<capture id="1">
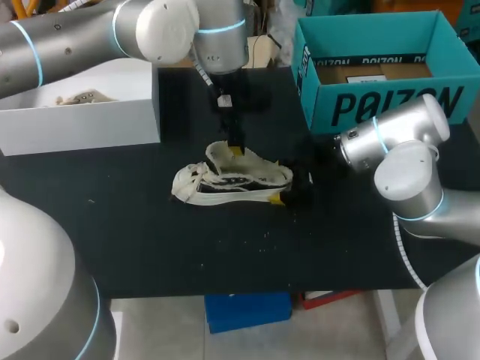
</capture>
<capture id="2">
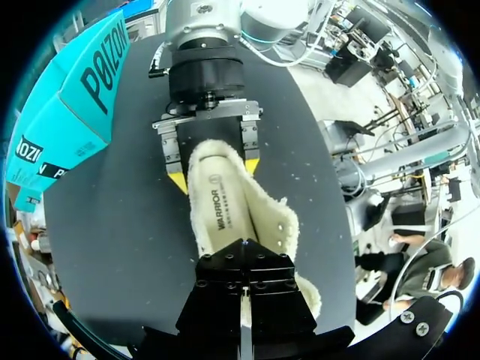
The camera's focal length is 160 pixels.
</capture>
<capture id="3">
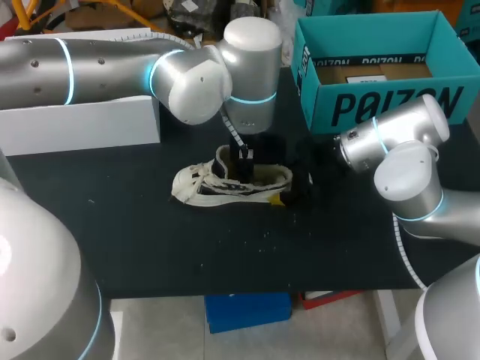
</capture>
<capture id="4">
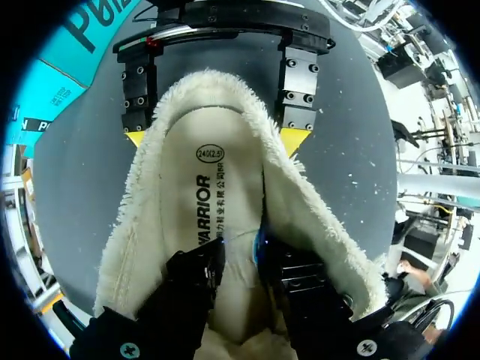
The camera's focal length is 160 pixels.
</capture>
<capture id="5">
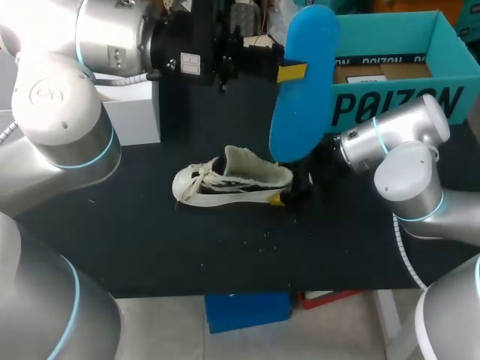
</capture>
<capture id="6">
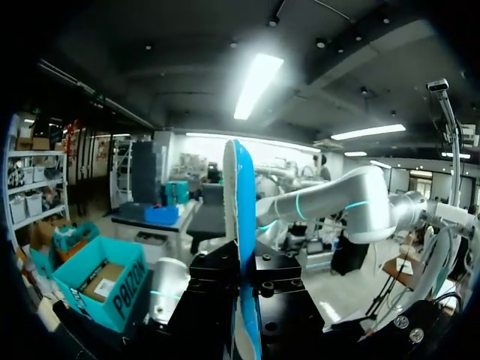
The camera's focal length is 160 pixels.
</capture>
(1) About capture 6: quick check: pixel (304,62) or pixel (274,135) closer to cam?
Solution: pixel (304,62)
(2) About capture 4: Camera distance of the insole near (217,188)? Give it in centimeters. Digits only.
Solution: 10.0
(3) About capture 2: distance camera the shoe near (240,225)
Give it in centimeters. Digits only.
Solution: 17.2
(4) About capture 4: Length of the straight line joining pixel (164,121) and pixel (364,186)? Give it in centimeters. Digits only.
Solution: 18.1
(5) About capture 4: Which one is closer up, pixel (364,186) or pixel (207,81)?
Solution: pixel (207,81)
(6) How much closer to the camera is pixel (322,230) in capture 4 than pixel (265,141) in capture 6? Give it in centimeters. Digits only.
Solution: 498.1
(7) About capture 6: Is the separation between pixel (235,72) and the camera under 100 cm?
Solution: nope
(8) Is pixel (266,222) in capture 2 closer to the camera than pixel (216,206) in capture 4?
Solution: nope
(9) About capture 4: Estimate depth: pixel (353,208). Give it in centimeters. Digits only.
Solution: 13.1
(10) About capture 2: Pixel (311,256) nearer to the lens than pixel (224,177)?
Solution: nope
